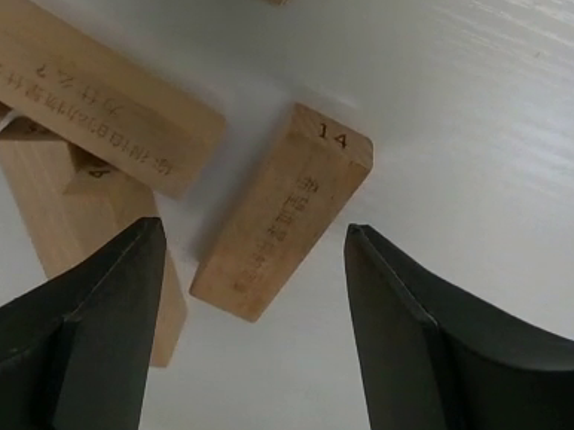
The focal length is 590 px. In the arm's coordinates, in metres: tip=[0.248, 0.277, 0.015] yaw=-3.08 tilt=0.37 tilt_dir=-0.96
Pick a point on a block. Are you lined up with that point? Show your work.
Block: pixel (317, 164)
Where the gripper would land: (262, 195)
Offset right in the image ≈ 0.015 m
Offset up in the image ≈ 0.012 m
Image right, in the arm's axes = (cos(yaw), sin(yaw)) = (cos(-3.08), sin(-3.08)) = (-0.998, -0.062)
Image up, in the arm's axes = (-sin(yaw), cos(yaw)) = (0.062, -0.998)
Move = offset right · image right + offset up · image up = 0.015 · (-0.998, -0.062) + 0.012 · (0.062, -0.998) = (-0.014, -0.013) m
New position = tip + move = (0.248, 0.277) + (-0.014, -0.013) = (0.234, 0.264) m
Length of the move = √((-0.014)² + (-0.013)²) = 0.019 m
Lined up (within 0.02 m)? 0.019 < 0.02, so yes
